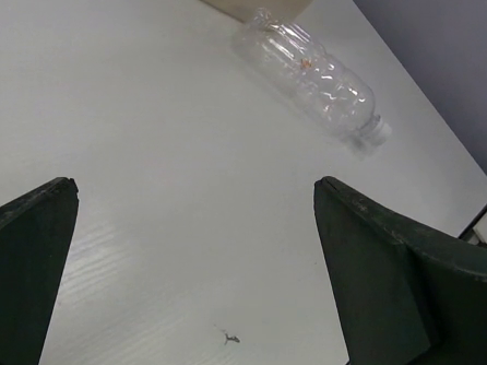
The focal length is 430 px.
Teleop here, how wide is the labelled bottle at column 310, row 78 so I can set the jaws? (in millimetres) About 68 mm
